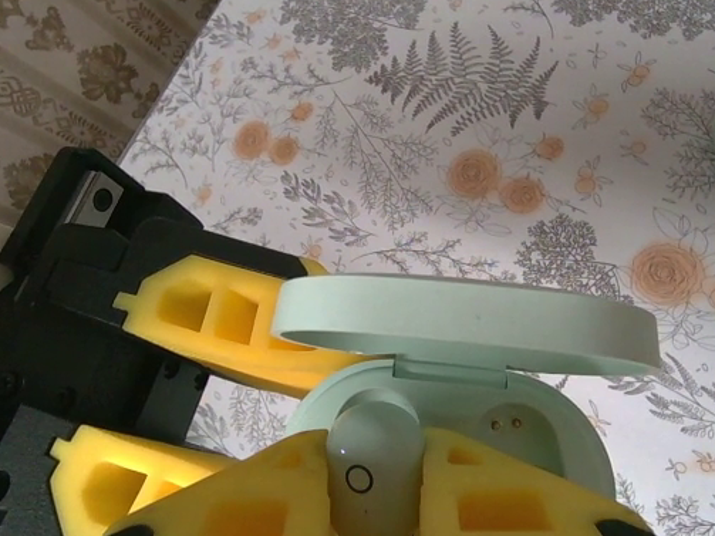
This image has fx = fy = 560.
(1) Depth of the point at (x=620, y=314) from the viewer?
Solution: ~70 millimetres
(2) In this picture, how far from the camera is the point at (x=520, y=191)?
Solution: ~396 millimetres
(3) Camera-to-point at (x=683, y=475) range?
Solution: ~314 millimetres
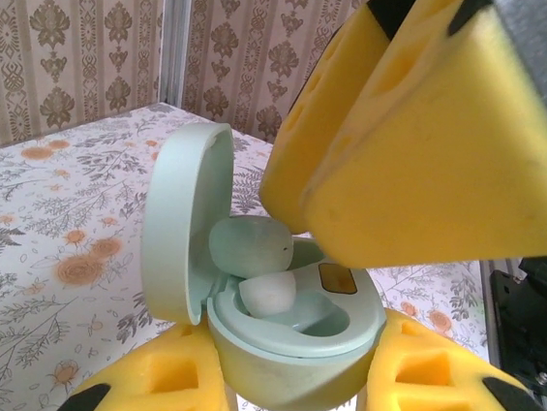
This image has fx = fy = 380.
(4) Depth of the point at (x=327, y=294) from the viewer?
Solution: ~85 millimetres
(5) In this picture, how far from the camera is the point at (x=523, y=260)?
Solution: ~430 millimetres
(6) Camera-to-point at (x=281, y=392) range?
Solution: ~70 millimetres
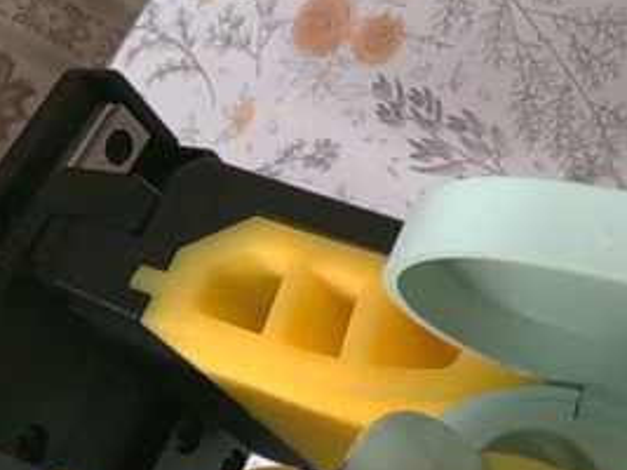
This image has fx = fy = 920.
(7) Depth of the point at (x=205, y=466) from the viewer?
Solution: ~163 millimetres
(8) In this picture, how far from the camera is the point at (x=254, y=297)?
Solution: ~128 millimetres
(9) Camera-to-point at (x=97, y=370) range?
Solution: ~146 millimetres
